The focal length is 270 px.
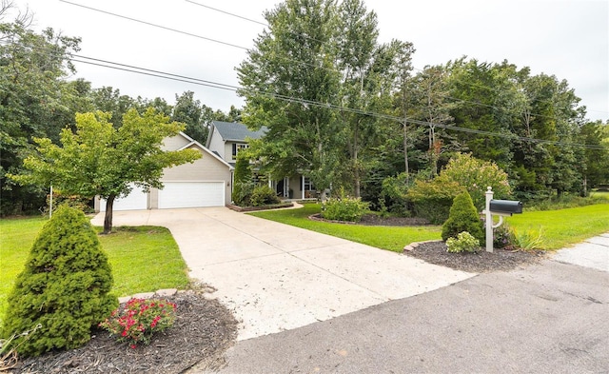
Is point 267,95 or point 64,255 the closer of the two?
point 64,255

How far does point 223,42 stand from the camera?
8.62m

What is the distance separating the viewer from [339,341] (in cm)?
263

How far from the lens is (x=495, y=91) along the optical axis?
676 inches

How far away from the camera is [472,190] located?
34.2 feet

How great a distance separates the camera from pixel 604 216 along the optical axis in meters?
11.9

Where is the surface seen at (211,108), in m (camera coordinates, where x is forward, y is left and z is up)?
(34.03, 11.67, 9.94)

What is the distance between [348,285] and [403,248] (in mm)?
2612

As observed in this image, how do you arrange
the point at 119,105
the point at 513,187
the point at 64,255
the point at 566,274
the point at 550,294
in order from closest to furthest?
the point at 64,255 → the point at 550,294 → the point at 566,274 → the point at 513,187 → the point at 119,105

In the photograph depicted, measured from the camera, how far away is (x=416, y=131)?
13758 millimetres

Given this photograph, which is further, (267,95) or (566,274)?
(267,95)

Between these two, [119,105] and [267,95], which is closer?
[267,95]

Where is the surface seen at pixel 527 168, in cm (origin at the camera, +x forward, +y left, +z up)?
(1873, -1545, 125)

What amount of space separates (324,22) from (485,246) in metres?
11.1

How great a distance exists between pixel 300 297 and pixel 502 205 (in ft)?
15.2

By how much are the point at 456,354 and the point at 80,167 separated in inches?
396

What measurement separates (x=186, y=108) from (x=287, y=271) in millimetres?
32711

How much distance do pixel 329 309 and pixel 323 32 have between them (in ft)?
39.7

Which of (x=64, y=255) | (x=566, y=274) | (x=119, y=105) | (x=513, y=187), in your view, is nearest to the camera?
(x=64, y=255)

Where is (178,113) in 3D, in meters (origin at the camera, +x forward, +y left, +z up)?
(31.86, 14.85, 8.63)

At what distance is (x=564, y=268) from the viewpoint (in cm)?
488

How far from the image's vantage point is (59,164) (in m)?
7.98

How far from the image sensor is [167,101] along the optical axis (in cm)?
3192
